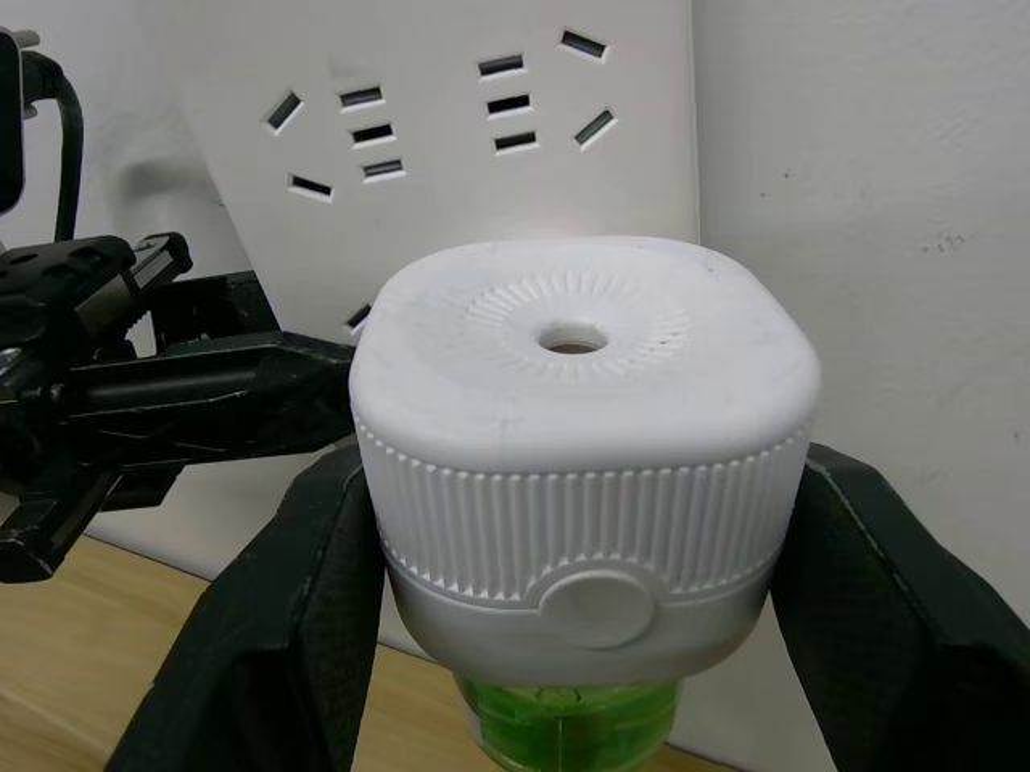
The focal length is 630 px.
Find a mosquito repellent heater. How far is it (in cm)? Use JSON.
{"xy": [585, 409], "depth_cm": 6.6}
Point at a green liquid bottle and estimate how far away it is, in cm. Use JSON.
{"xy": [549, 727], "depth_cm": 9.7}
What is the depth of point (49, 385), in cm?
12.8
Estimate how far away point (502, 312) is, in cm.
8.6
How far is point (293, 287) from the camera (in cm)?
12.3
